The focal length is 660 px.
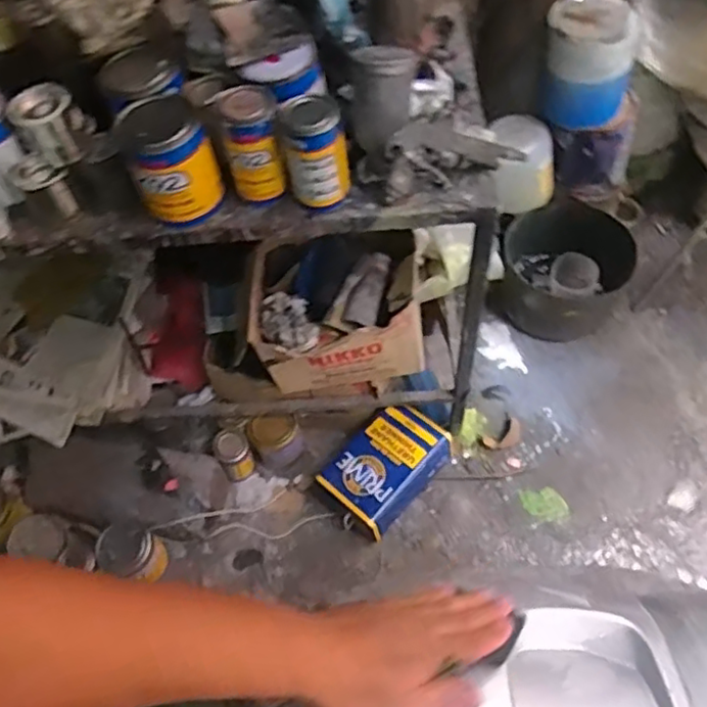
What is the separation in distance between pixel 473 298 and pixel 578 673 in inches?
24.88

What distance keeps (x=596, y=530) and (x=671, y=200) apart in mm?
904

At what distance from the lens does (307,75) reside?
0.81m

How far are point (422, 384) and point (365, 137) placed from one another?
2.014 feet

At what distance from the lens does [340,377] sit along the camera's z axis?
1.25 metres

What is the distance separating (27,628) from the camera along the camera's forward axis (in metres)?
0.36

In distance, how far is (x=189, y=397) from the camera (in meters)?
1.45

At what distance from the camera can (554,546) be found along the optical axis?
135.9cm

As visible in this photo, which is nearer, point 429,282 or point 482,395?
point 429,282

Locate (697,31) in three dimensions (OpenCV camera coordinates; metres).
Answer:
(0.690, -0.647, 1.325)

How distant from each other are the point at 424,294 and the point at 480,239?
1.404 ft

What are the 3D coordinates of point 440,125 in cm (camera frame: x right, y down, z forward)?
(10.8, -28.3, 81.8)

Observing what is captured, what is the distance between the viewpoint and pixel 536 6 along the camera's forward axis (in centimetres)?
125.7

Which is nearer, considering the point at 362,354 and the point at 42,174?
the point at 42,174

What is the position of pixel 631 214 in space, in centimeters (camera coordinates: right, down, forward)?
(72.1, -36.1, 171.0)

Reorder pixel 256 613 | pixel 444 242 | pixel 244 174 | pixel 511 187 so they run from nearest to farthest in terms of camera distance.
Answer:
pixel 256 613 < pixel 244 174 < pixel 444 242 < pixel 511 187

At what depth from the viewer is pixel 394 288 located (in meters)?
1.12

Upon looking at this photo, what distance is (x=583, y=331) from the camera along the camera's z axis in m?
1.60

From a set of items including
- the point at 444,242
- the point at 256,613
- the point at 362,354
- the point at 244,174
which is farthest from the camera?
the point at 444,242

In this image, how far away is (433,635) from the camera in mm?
492

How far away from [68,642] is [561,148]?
140.4 centimetres

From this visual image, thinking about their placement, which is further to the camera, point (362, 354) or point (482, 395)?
point (482, 395)

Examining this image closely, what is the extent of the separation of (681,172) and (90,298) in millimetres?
1469
